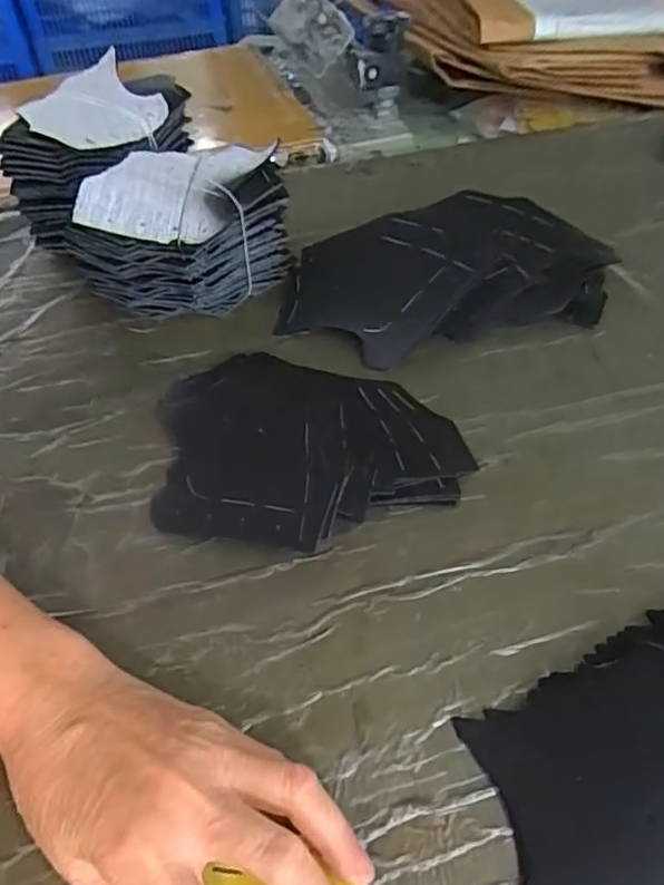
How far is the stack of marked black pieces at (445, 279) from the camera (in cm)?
49.2
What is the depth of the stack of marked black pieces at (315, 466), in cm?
38.4
